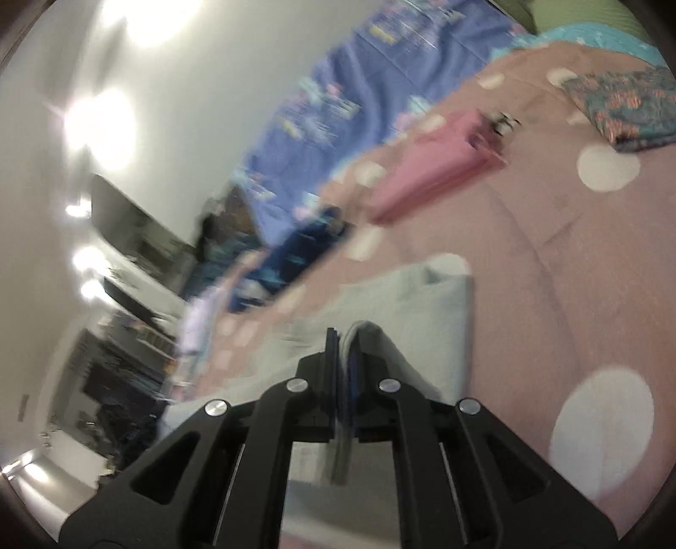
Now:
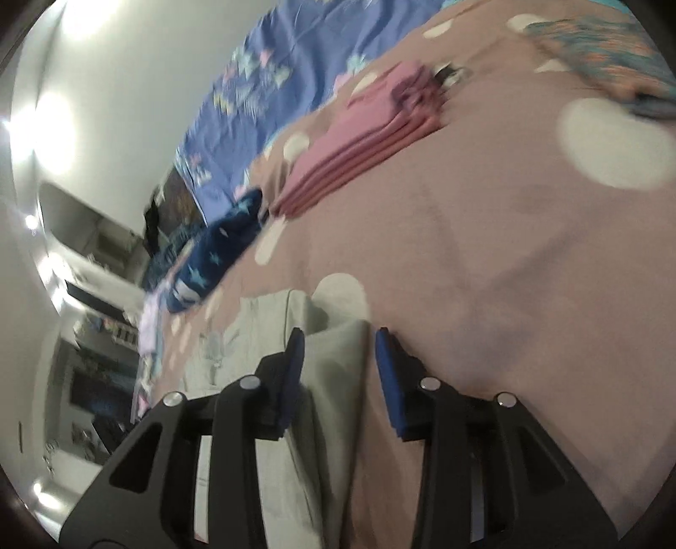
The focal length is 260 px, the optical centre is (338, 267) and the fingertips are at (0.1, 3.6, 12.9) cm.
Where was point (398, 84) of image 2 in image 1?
[470, 129]
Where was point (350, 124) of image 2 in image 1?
[431, 158]
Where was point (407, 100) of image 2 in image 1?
[478, 143]
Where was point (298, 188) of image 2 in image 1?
[397, 202]
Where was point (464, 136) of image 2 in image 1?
[521, 172]
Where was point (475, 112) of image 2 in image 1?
[527, 156]
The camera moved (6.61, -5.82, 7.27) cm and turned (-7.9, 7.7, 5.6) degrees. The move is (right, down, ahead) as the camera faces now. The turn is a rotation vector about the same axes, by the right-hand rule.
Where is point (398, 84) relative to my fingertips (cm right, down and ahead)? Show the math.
Same point in image 1: (470, 129)
Lens distortion: too large to triangulate
Estimated depth ~ 22.3 cm
Right of the camera ~ 6.4 cm
Down from the camera ~ -19.7 cm
From the fingertips = (right, down, depth) - fingertips = (6.4, -19.7, 22.3) - (0.1, 3.6, 12.9) = (6.3, -23.3, 9.4) cm
Between the fingers? no
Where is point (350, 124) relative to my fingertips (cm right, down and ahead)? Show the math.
Same point in image 1: (431, 158)
Lens distortion: too large to triangulate
Estimated depth ~ 25.8 cm
Right of the camera ~ 1.3 cm
Down from the camera ~ -15.9 cm
From the fingertips = (right, down, depth) - fingertips = (1.3, -15.9, 25.8) - (0.1, 3.6, 12.9) = (1.2, -19.5, 12.9) cm
Between the fingers? no
